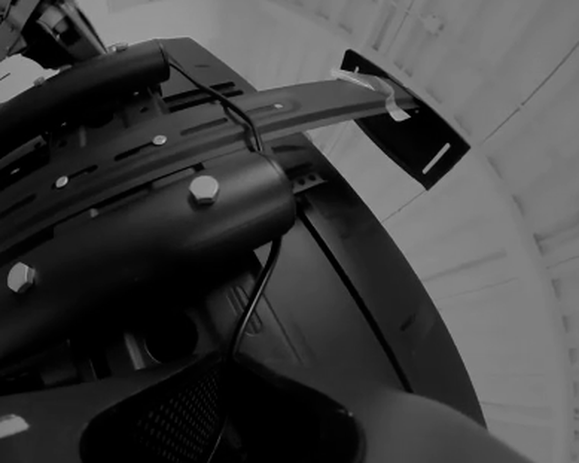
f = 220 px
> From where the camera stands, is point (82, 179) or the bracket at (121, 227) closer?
Closer: the bracket at (121, 227)
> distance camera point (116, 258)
Roughly 2.9 inches from the viewpoint.
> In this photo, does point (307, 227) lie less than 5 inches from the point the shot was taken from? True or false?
False.
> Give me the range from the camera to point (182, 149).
Approximately 6.3 inches.
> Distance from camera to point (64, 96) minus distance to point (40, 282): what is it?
Just about 2.8 inches.
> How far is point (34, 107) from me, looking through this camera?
About 4.4 inches.
